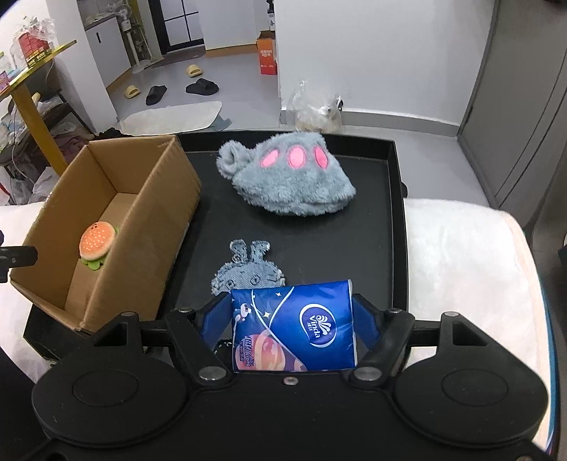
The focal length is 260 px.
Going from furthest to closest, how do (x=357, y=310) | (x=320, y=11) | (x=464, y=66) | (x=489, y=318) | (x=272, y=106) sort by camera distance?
1. (x=272, y=106)
2. (x=464, y=66)
3. (x=320, y=11)
4. (x=489, y=318)
5. (x=357, y=310)

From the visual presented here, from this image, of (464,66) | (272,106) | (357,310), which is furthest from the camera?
(272,106)

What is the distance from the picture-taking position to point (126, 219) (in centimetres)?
18.2

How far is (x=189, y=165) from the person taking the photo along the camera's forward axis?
255 millimetres

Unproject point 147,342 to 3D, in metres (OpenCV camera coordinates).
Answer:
(-0.054, 0.041, 0.083)

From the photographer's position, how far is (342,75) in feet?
3.162

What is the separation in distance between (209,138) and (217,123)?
1.023 m

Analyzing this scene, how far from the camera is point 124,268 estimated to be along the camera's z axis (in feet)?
0.593

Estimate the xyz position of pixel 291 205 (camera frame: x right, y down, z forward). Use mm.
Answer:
(1, -27, 254)

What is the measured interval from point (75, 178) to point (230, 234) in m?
0.219

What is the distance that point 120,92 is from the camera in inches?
68.22

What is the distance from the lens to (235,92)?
1.416 meters

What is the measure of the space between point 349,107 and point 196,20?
224.9cm

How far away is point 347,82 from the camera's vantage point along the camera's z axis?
99.0 centimetres

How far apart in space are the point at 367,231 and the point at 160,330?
231mm

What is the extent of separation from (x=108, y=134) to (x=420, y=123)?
66.24 inches

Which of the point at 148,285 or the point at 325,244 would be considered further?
the point at 325,244

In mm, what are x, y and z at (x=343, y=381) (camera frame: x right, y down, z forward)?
(13, 35, 55)

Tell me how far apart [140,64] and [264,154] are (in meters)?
2.961

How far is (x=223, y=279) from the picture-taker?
0.239 m

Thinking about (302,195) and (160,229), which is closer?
(160,229)

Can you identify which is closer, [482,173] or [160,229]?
[160,229]

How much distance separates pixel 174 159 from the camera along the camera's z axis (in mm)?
232
